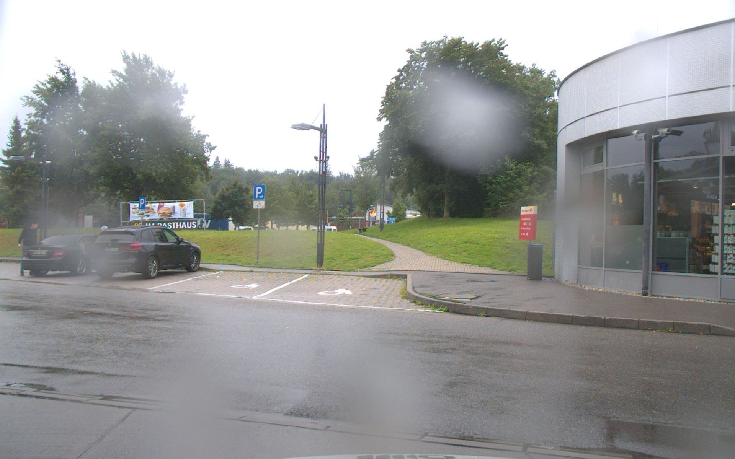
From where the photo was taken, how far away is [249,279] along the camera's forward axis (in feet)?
64.3

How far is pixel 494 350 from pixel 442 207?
39193 millimetres

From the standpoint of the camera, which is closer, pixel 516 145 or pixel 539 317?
pixel 539 317

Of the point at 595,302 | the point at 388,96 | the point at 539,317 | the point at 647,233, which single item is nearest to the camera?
the point at 539,317

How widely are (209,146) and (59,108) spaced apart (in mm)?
14015

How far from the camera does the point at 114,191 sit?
61328 millimetres

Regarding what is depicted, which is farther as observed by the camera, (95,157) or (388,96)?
(95,157)

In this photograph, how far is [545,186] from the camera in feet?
136

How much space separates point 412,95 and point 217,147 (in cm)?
2090

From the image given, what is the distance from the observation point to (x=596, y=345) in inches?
330

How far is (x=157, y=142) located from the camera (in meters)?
50.2

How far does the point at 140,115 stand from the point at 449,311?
44402mm

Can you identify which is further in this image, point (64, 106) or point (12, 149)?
point (64, 106)

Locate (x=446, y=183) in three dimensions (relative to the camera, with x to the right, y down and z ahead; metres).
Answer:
(5.39, -2.96, 45.33)

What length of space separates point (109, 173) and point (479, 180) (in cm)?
3270

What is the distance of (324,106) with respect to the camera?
23199mm

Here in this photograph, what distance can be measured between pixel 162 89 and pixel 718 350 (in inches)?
2038

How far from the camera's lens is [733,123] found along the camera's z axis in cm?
1273

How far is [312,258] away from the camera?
25.8 metres

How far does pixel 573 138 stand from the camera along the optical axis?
54.1 feet

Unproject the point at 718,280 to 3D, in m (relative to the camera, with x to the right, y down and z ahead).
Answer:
(7.16, 1.09, 12.81)

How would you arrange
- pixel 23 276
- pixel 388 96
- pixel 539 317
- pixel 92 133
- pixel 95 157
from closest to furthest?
pixel 539 317
pixel 23 276
pixel 388 96
pixel 95 157
pixel 92 133

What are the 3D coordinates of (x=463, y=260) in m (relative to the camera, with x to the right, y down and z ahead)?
(3.40, 1.25, 23.50)
